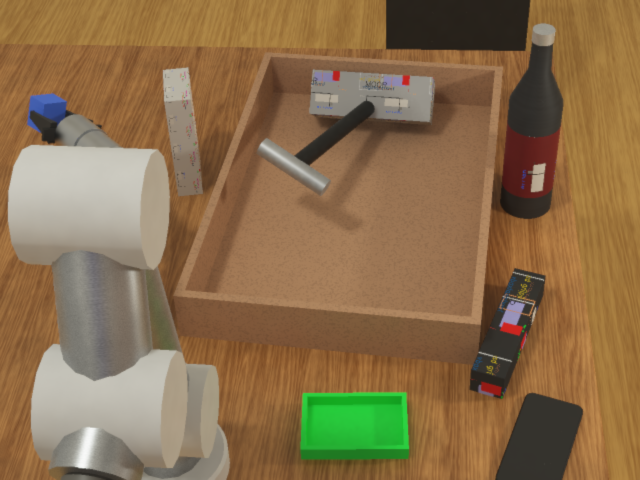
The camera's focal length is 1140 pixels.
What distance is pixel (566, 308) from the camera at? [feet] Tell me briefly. Pixel (566, 308) lies at roughly 5.1 ft from the camera.
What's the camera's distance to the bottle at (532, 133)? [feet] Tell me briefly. Looking through the camera, the bottle at (532, 133) is about 5.2 ft away.
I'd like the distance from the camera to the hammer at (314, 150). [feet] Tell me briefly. The camera is separated from the hammer at (314, 150) by 5.4 ft.
